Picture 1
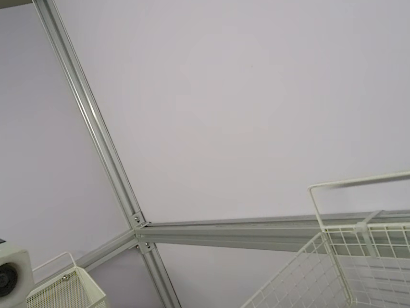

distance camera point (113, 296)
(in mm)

Approximately 683 millimeters.

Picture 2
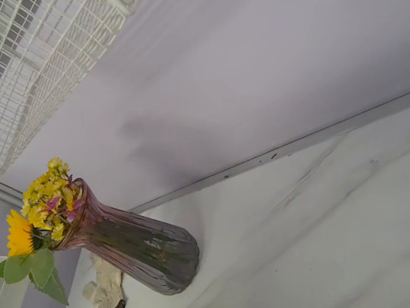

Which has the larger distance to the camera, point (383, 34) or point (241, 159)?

Point (241, 159).

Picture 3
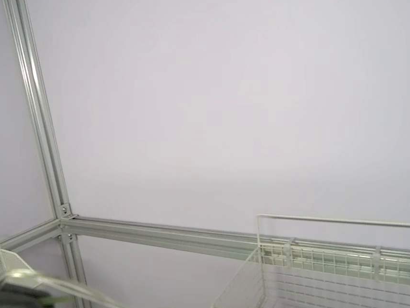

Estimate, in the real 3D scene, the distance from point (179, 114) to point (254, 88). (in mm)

Approximately 129 millimeters.

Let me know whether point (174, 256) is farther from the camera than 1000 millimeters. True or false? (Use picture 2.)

False.

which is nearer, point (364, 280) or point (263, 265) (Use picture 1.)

Point (364, 280).

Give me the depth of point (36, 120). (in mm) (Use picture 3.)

Approximately 688 millimeters.

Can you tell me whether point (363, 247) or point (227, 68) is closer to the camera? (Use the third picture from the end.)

Point (363, 247).

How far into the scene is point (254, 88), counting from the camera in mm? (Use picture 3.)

Approximately 469 millimeters.

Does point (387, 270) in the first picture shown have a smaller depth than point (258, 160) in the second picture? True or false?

True.

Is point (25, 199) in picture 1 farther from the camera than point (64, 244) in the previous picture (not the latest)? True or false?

True.

